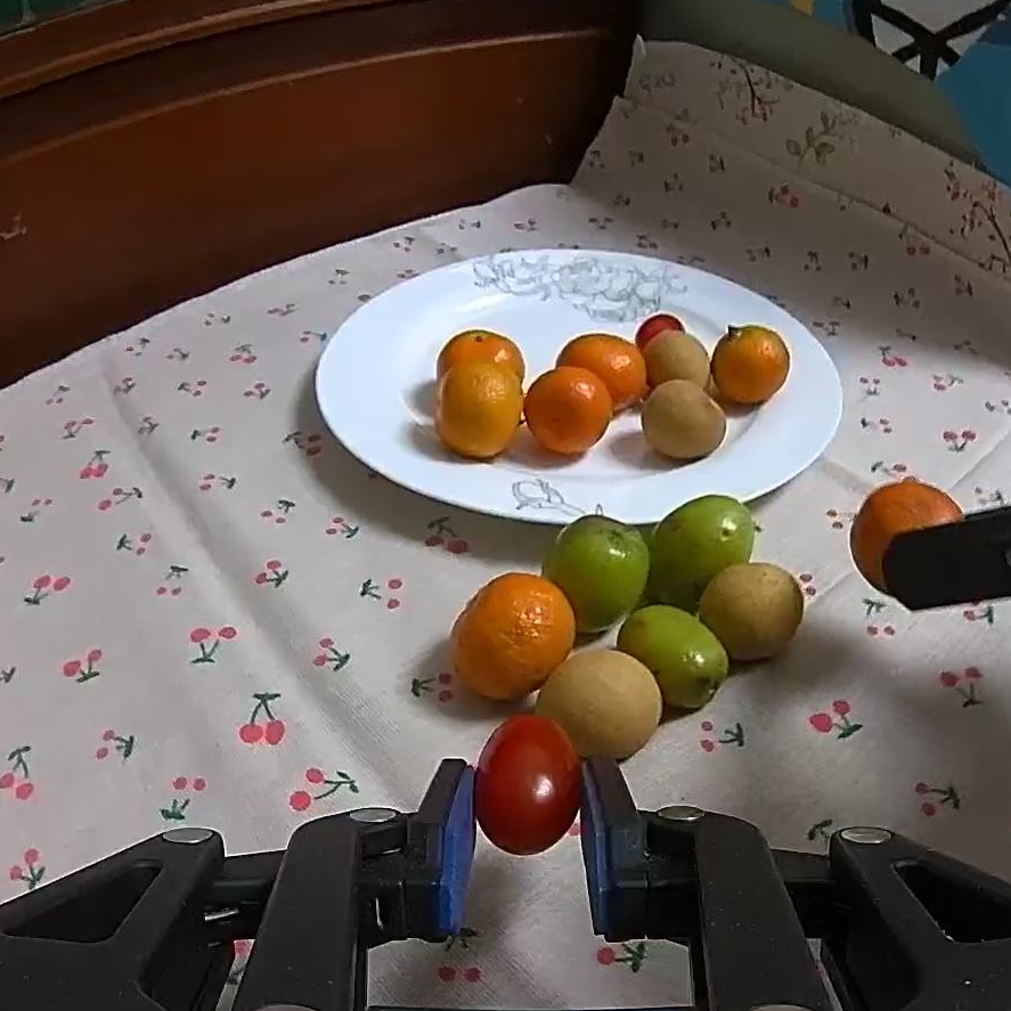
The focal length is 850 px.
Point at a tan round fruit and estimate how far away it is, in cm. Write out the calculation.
Pixel: (605, 699)
Edge pixels: (563, 662), (645, 743)
Span in the image = √((645 - 563)² + (743 - 662)²) = 115 px
True span ≈ 2.7 cm
Depth = focal length · true span / span in the image = 850 · 2.7 / 115 = 20.0 cm
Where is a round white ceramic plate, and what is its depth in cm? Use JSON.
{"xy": [543, 298], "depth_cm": 37.9}
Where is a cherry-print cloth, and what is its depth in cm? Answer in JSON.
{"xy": [119, 605], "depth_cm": 25.0}
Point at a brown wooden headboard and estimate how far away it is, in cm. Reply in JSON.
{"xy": [92, 169], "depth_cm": 34.1}
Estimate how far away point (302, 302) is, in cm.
38.9
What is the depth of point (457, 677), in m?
0.231
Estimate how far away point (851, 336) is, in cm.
37.1
